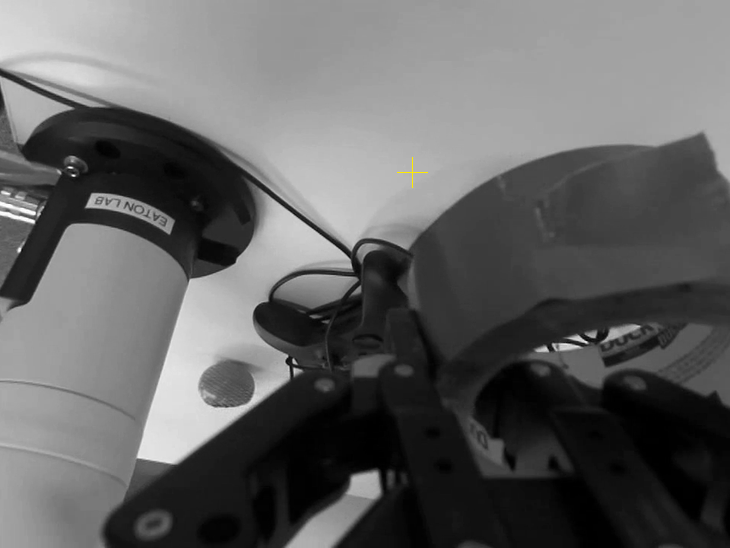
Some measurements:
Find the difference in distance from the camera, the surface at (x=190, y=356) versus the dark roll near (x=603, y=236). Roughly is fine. About 20 inches
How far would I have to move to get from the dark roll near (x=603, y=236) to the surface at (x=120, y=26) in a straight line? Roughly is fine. About 10 inches
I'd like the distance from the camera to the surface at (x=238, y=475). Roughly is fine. About 4 inches
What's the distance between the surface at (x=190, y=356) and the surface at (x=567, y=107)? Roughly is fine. About 19 inches
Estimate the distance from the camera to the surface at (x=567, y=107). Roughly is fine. About 12 inches
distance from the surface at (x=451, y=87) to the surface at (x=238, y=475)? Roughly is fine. About 10 inches
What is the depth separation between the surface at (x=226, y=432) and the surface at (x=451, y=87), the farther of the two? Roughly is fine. About 8 inches
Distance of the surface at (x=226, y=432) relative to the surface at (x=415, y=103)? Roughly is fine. About 10 inches
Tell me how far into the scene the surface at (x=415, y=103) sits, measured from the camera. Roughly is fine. About 12 inches
